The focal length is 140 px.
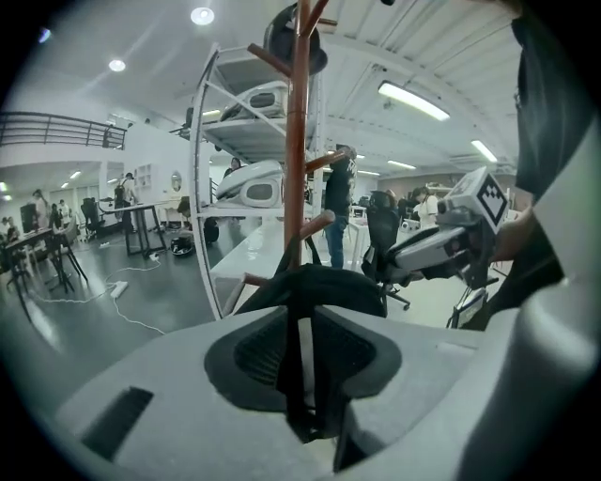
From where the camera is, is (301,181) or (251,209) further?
(251,209)

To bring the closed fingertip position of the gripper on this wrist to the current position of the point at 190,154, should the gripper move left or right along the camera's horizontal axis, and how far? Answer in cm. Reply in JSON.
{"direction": "left", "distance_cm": 51.0}

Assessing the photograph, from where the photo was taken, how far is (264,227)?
1.932 metres

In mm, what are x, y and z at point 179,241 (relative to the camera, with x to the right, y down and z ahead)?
(-1788, 77, 1711)

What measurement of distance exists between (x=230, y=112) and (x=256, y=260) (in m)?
0.895

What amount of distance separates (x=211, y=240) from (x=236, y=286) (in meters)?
1.307

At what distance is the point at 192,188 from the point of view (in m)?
0.539

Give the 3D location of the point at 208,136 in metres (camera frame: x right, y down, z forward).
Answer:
(-0.493, -0.537, 0.583)

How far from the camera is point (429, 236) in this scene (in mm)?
176

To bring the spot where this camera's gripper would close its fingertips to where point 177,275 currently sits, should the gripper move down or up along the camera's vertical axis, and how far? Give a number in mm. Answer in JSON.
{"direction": "down", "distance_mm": 372}

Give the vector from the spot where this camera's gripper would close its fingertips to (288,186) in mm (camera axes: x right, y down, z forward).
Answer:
(-27, -132, 104)

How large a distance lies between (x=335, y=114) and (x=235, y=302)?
12.416 ft

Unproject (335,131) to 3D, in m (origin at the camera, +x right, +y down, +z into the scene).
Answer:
(0.934, -2.840, 3.262)

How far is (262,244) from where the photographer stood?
126.5 centimetres

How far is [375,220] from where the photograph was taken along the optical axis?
1.205 meters

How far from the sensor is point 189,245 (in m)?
1.765

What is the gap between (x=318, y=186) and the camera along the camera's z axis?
1.936 ft

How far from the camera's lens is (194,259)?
160.0 centimetres

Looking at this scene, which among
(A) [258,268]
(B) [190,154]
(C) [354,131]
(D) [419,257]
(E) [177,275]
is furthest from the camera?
(C) [354,131]

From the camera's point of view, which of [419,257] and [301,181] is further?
[301,181]

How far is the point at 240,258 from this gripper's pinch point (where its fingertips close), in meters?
0.961

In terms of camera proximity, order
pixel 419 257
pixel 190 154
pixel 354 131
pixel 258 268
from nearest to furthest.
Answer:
pixel 419 257, pixel 190 154, pixel 258 268, pixel 354 131

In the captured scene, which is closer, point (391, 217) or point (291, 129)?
point (291, 129)

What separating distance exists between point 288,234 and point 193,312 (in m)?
1.142

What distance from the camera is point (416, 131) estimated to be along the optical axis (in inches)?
95.70

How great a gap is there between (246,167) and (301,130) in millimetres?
561

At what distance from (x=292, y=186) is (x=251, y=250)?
3.299 ft
